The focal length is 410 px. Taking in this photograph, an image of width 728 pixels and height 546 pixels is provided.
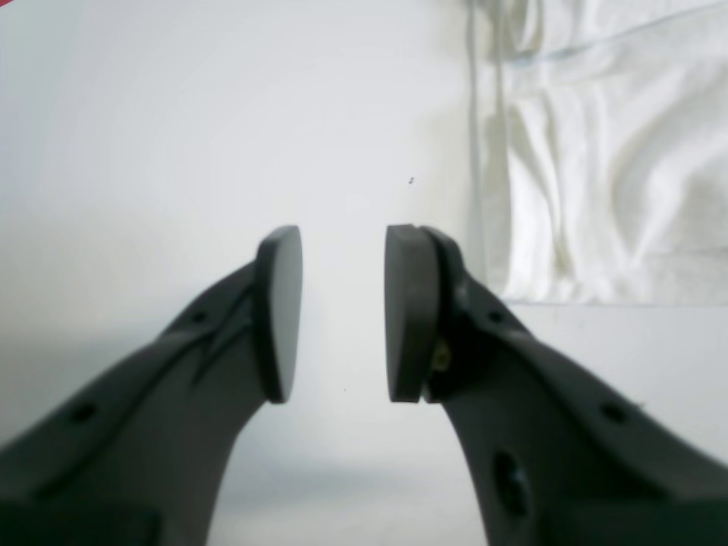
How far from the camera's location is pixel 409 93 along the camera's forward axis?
0.605 ft

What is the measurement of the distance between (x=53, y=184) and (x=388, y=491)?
273 millimetres

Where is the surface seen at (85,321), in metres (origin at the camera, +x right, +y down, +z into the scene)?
(-0.171, 0.030, 0.247)

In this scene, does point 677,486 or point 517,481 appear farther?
point 517,481

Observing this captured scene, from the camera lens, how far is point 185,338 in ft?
0.242

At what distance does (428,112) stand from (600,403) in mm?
149

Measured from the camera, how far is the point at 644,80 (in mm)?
156

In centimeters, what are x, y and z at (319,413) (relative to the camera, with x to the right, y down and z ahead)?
(-2.1, 6.7, 19.5)

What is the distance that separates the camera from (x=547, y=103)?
0.547ft

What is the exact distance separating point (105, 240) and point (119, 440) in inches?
9.01

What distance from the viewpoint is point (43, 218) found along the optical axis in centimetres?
26.2

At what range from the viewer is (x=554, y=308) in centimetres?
16.4

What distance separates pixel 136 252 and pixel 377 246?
0.479 ft

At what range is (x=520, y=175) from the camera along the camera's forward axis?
0.169 metres

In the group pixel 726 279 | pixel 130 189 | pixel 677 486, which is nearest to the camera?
pixel 677 486

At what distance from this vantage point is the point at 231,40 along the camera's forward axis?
216 millimetres

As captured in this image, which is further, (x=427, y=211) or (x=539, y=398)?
(x=427, y=211)

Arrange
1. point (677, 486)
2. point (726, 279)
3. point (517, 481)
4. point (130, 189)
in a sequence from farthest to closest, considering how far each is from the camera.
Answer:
1. point (130, 189)
2. point (726, 279)
3. point (517, 481)
4. point (677, 486)

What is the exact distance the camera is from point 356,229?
191 millimetres

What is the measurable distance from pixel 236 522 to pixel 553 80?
254 mm

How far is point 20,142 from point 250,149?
0.613ft

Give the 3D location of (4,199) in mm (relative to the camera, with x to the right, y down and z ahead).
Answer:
(-249, -51, 276)

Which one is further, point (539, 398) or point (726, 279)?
point (726, 279)
